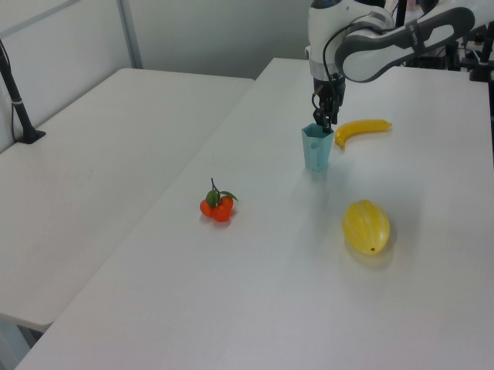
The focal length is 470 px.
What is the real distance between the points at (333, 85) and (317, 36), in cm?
13.5
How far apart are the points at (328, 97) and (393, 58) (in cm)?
23.7
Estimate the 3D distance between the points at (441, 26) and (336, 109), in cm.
39.2
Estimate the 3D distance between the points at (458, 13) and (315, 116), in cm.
40.4
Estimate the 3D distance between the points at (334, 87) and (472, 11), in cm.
34.1
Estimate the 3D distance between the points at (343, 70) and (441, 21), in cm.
19.7
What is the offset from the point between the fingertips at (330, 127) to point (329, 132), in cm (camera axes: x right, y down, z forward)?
-0.7, 1.6, -1.9
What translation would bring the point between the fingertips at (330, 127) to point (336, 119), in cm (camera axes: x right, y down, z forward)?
1.5, -2.1, -0.8
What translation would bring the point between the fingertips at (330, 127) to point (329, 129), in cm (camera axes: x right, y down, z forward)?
-0.9, 0.7, -2.9
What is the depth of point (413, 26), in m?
0.856
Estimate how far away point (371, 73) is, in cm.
92.4
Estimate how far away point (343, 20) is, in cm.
96.9
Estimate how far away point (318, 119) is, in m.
1.152
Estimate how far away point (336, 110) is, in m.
1.209
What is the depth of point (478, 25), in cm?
84.4
